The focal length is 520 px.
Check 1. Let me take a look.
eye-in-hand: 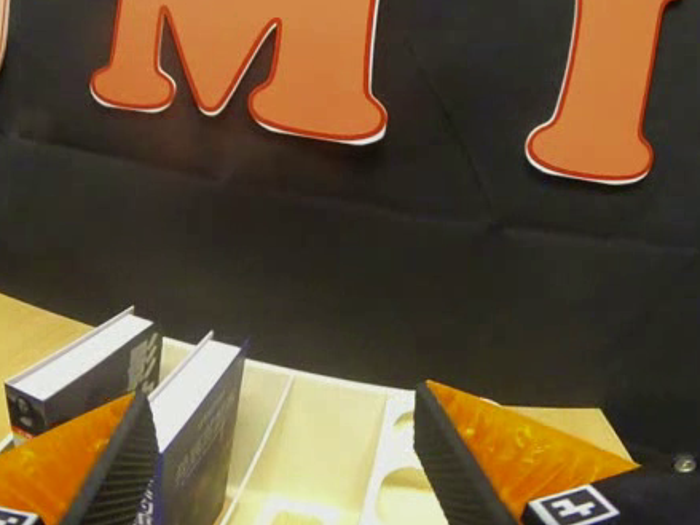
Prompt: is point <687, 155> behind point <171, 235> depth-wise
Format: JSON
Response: {"answer": false}

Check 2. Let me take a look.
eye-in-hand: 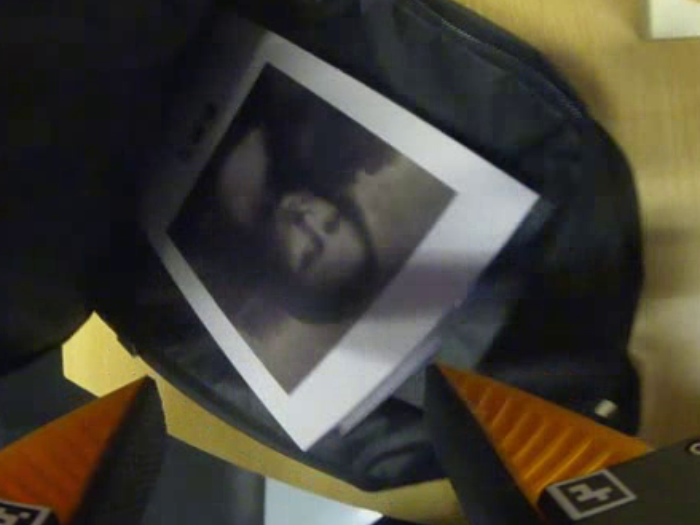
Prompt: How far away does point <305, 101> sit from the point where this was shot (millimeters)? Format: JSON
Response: {"answer_mm": 248}

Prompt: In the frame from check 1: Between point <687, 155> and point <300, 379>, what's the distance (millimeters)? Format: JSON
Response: {"answer_mm": 503}

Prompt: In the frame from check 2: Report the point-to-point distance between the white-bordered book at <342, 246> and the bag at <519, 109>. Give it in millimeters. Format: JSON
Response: {"answer_mm": 112}

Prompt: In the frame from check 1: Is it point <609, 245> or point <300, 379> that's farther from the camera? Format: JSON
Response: {"answer": "point <609, 245>"}

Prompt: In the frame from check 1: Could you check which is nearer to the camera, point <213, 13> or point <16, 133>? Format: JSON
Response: {"answer": "point <213, 13>"}

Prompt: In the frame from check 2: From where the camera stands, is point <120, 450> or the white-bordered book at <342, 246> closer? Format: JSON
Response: {"answer": "point <120, 450>"}

